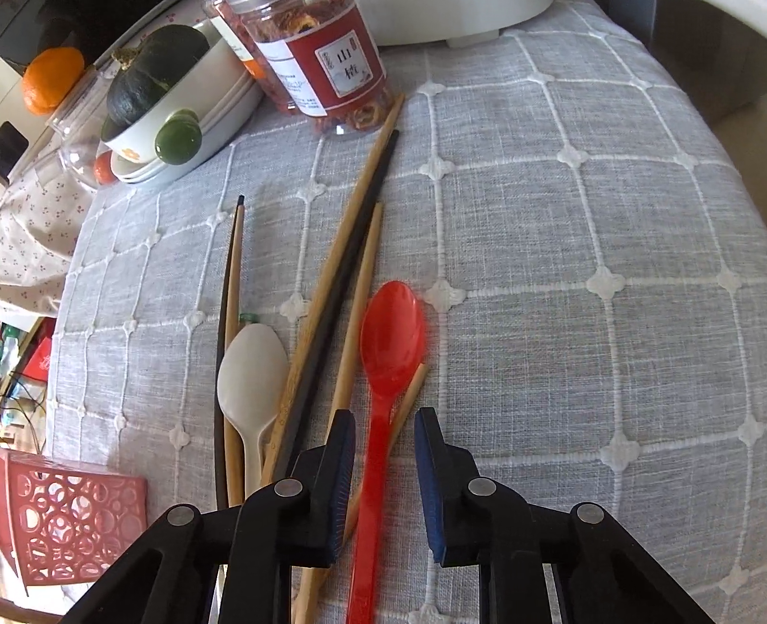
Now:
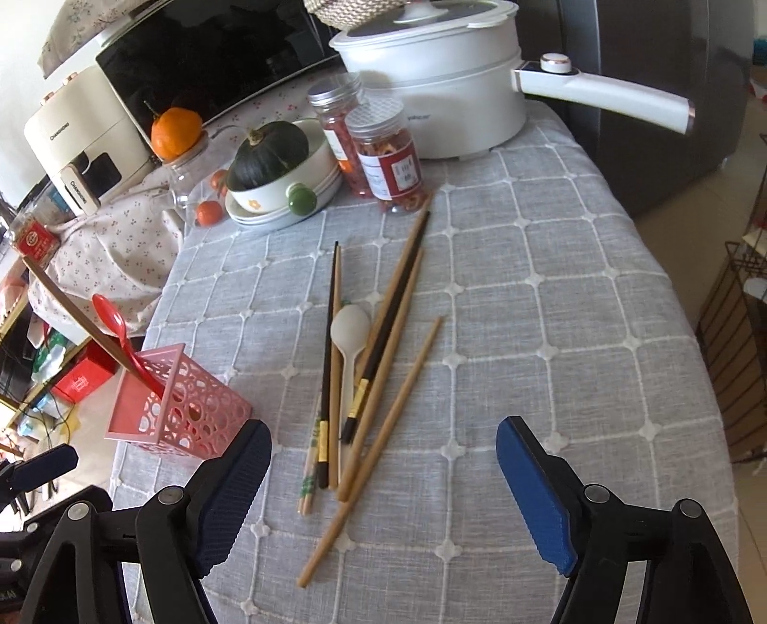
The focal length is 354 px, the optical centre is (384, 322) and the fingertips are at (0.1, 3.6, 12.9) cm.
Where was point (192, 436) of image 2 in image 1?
[69, 560]
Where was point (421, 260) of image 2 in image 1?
[380, 229]
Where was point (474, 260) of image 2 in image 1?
[484, 231]
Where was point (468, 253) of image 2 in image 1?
[472, 213]
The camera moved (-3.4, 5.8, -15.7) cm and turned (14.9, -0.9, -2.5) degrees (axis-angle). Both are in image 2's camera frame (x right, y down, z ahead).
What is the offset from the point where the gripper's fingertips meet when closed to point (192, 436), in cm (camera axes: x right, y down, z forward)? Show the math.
In image 1: (69, 560)
Lens distortion: too large to triangulate
Depth: about 22.1 cm
Right of the camera: about -14.0 cm
Down from the camera: about 8.3 cm
Offset = (right, down, depth) - fingertips = (-14.0, 8.3, 22.1) - (0.1, 3.6, 12.9) = (-14.1, 4.7, 9.2) cm
Between the fingers? no
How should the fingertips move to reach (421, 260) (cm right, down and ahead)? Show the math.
In image 1: (380, 229)
Lens distortion: small
With the camera's turn undone = (380, 229) rotated by (-14.9, 0.9, 2.5) degrees = (388, 323)
Shift in y = 323 - 260 = 63 px
Pixels from centre = 323 - 322 = 1 px
Depth = (focal length * move down - pixels from centre * move ahead) / shift = (354 * 5.8 - 1 * (-15.7)) / 63 = (2053.2 - (-15.7)) / 63 = 2068.9 / 63 = 32.8 cm
Right of the camera = (x - centre x) * depth / focal length = (421 - 384) * 32.8 / 354 = 3.4 cm
Down from the camera = (y - centre y) * depth / focal length = (260 - 322) * 32.8 / 354 = -5.7 cm
Offset = (right, down, depth) - fingertips = (3.4, -5.7, 32.8) - (0.1, 3.6, 12.9) = (3.3, -9.3, 19.9) cm
Between the fingers? no
